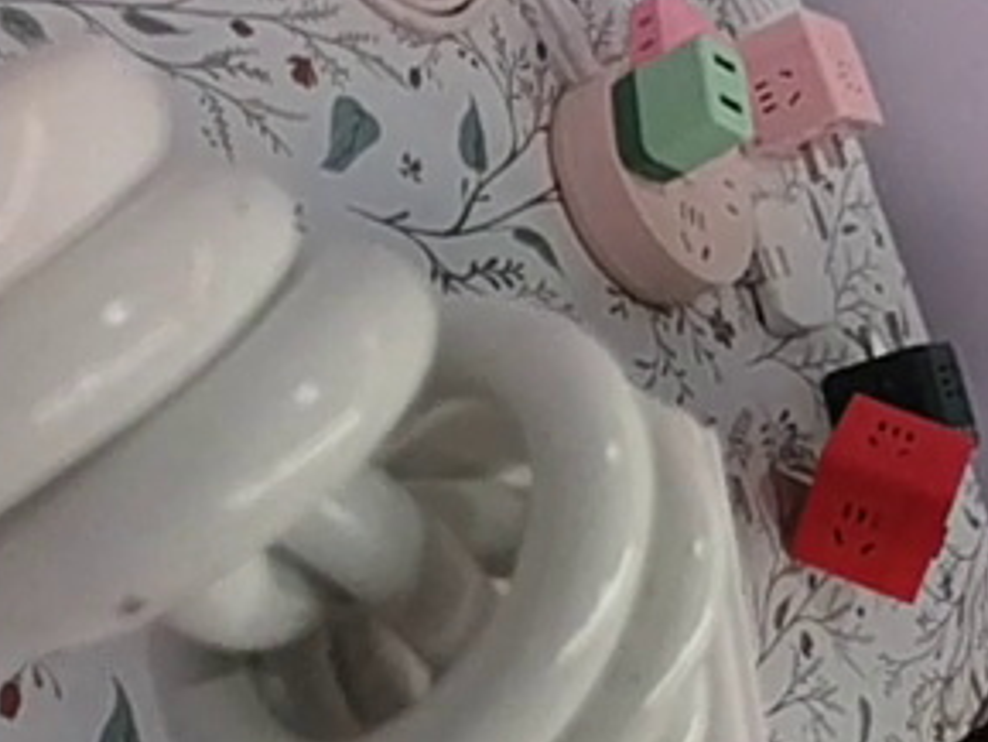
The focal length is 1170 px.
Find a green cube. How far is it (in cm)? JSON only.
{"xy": [685, 111], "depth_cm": 39.7}
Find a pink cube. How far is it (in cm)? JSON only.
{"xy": [815, 94], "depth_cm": 53.8}
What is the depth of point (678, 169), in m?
0.42
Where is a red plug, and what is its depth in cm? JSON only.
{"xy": [873, 518], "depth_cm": 47.7}
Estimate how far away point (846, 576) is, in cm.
49.0
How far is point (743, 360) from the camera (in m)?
0.52
